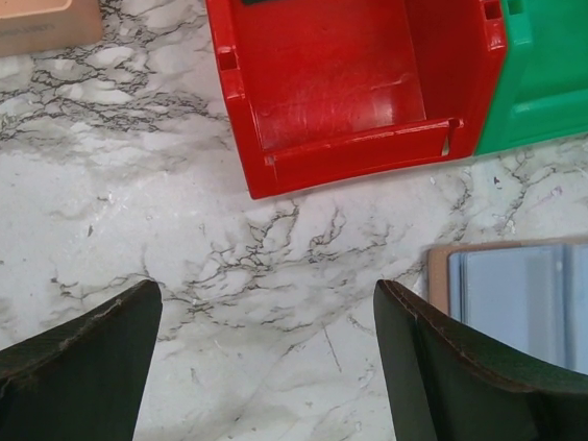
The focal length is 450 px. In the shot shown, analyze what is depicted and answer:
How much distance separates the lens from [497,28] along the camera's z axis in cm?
18.9

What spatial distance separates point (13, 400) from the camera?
66mm

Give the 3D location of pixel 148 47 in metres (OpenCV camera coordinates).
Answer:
(-0.083, -0.099, 0.259)

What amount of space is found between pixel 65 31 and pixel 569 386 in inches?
10.52

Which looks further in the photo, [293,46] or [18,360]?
[293,46]

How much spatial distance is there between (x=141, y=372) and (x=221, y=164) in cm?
15.6

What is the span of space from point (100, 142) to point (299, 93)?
11.8cm

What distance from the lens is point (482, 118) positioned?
219 millimetres

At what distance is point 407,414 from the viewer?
4.33 inches

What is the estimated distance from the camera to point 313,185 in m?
0.226

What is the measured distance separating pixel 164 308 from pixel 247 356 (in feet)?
0.185

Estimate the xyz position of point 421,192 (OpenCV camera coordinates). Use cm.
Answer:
(7.6, -1.6, 26.9)

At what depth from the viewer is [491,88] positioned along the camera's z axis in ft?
0.672

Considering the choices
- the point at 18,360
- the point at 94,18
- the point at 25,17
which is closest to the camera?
the point at 18,360

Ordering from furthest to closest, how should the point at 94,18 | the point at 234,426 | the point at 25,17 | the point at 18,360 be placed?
the point at 234,426, the point at 94,18, the point at 25,17, the point at 18,360

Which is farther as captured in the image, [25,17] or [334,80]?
[334,80]

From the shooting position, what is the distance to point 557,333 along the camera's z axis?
26.5 centimetres

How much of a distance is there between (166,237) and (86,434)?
0.177 metres

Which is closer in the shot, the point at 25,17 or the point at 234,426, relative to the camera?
the point at 25,17

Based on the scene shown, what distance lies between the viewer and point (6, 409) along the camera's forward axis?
0.211ft

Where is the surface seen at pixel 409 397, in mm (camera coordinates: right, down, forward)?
(28, 43, 108)

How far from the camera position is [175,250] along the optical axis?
26.2 centimetres

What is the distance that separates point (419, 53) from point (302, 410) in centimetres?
21.9
